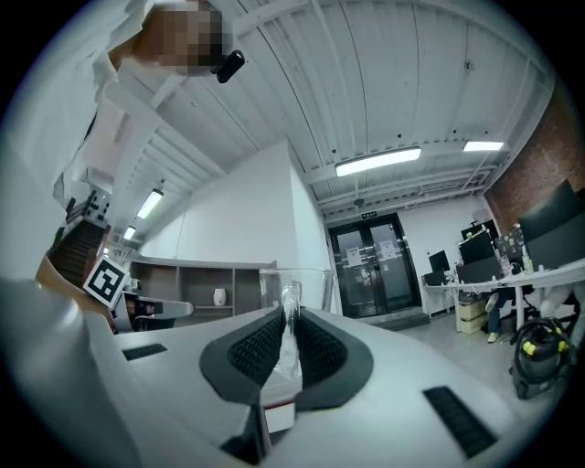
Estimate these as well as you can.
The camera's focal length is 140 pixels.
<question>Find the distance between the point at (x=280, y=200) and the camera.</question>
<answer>1.21 meters from the camera.</answer>
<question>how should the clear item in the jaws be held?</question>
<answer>Gently, with a light, steady grip</answer>
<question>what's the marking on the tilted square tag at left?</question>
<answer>Black and white fiducial-style pattern</answer>
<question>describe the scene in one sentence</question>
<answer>A fisheye view past a gripper's dark jaws holding something clear, in an office with a white metal ceiling, dark glass double doors, shelving and desks with monitors.</answer>
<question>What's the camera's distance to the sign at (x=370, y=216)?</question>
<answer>Estimated at 2.76 meters.</answer>
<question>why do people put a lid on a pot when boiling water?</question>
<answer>It traps heat so the water boils faster.</answer>
